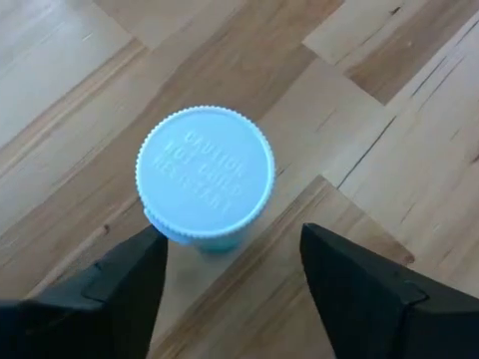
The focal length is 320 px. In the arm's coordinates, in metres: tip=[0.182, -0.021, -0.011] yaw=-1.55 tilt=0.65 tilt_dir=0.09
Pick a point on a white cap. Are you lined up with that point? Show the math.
White cap: at (204, 179)
Where the gripper would land if lowered vertically: (240, 238)
Error right in the picture ≈ -0.008 m
Error up in the picture ≈ 0.003 m
Picture right, in the arm's axes = (cos(yaw), sin(yaw)) = (cos(-1.55), sin(-1.55)) = (0.021, -1.000)
Picture up, in the arm's axes = (-sin(yaw), cos(yaw)) = (1.000, 0.021)
Move = error right * picture right + error up * picture up = -0.008 * (0.021, -1.000) + 0.003 * (1.000, 0.021) = (0.003, 0.008) m
Goal = tip + move = (0.182, -0.021) + (0.003, 0.008) = (0.185, -0.013) m
Distance to move = sqrt(0.003^2 + 0.008^2) = 0.009 m
Lined up (within 0.02 m)? 0.009 < 0.02, so yes
